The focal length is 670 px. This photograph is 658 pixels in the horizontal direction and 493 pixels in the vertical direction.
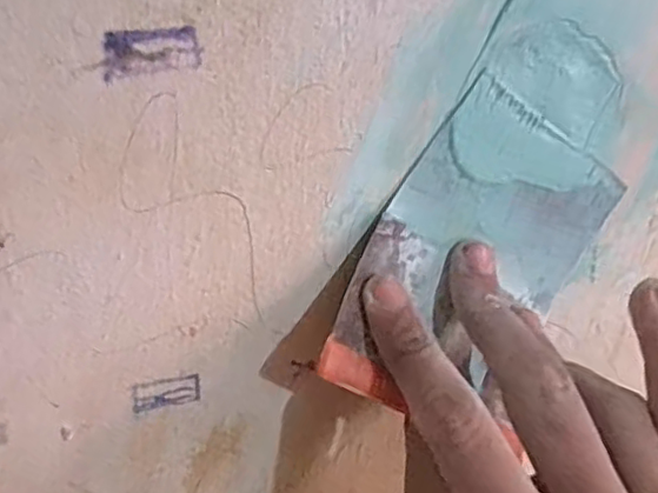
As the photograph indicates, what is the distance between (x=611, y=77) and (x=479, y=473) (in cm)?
12.7

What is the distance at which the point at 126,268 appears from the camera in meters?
0.177

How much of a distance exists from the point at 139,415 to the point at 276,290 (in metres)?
0.057

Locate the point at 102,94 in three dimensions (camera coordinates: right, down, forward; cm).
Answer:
(-5.5, -3.7, 15.3)

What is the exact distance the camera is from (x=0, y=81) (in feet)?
0.463

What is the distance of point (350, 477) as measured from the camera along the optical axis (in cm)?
25.3

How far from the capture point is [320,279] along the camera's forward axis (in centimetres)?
20.8

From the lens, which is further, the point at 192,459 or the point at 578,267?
the point at 578,267

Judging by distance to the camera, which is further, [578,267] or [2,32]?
[578,267]

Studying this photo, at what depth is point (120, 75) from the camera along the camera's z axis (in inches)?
6.02

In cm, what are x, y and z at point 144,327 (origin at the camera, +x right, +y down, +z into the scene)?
(-5.3, 2.3, 18.7)

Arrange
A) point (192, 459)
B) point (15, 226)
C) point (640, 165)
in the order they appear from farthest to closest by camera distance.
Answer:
point (640, 165) > point (192, 459) > point (15, 226)

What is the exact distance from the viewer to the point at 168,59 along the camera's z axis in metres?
0.156

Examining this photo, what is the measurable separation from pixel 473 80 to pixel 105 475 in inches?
6.40

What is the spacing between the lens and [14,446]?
186 mm

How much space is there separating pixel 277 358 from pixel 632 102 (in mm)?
141

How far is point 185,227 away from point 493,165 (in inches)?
3.89

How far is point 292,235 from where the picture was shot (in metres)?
0.196

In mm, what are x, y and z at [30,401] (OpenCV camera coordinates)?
(-85, 44, 181)

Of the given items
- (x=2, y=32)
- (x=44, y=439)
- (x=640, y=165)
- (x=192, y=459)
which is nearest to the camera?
(x=2, y=32)

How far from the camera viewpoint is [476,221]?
0.222 metres

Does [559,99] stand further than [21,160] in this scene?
Yes

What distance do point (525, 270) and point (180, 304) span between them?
0.118 m
